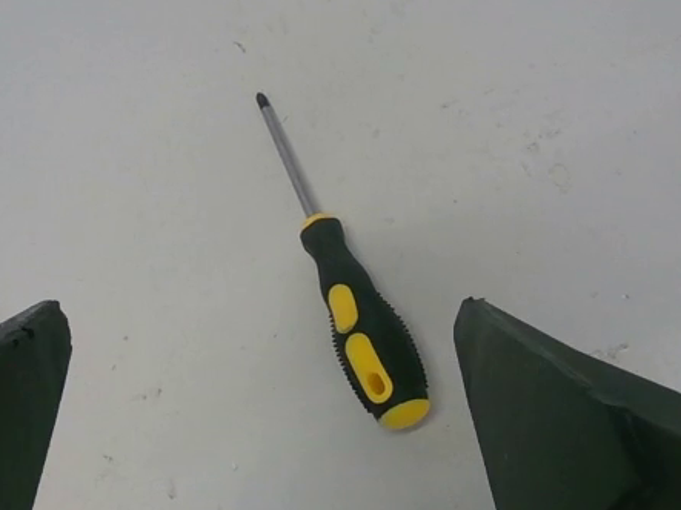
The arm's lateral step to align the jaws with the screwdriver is 4.5 centimeters right.
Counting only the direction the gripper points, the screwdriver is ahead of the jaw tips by 4.8 centimeters.
